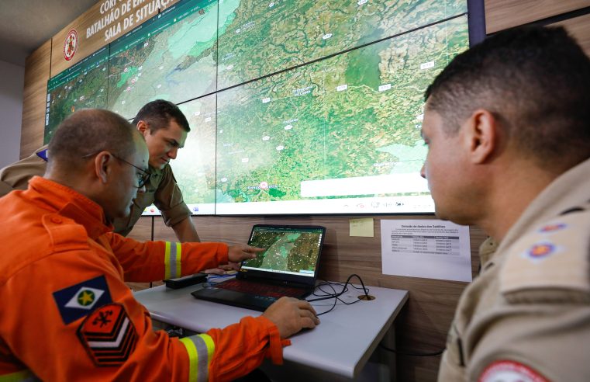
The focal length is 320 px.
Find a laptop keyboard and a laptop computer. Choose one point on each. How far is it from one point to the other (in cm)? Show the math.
Laptop keyboard: at (260, 288), depth ≈ 111.1 cm
Laptop computer: at (272, 268), depth ≈ 120.0 cm
Offset across the image ≈ 6.0 cm
Depth offset = 120.0 - 111.1 = 8.9 cm
Total distance = √(offset across the image² + depth offset²) = √(6.0² + 8.9²) = 10.7 cm
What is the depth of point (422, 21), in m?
1.122
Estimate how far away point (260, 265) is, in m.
1.234
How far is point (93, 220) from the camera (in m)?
0.826
